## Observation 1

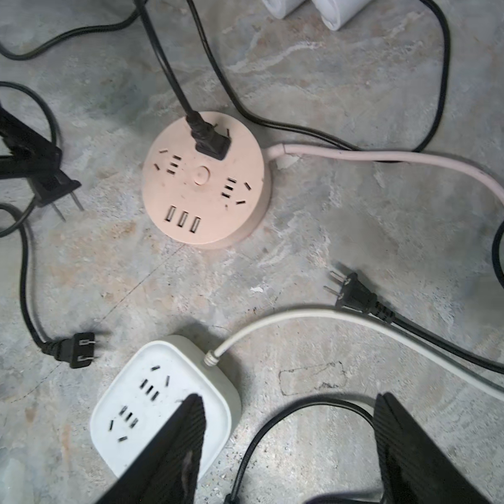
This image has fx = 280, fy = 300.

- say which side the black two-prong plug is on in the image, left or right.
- Right
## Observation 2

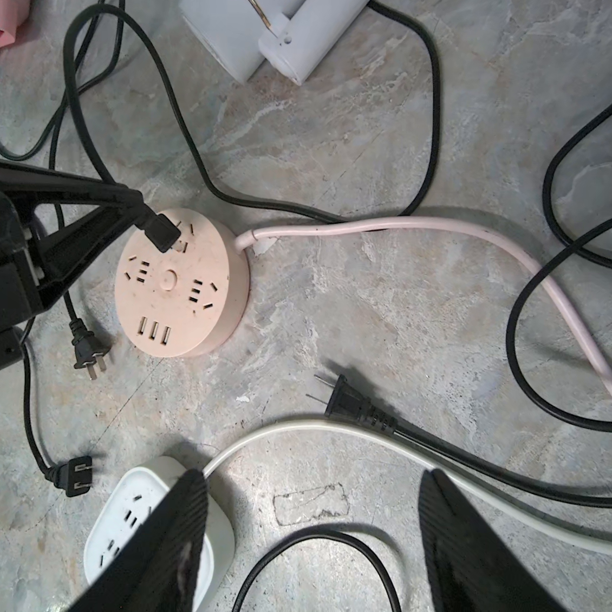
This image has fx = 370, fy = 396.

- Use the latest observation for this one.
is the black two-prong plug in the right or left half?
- Left
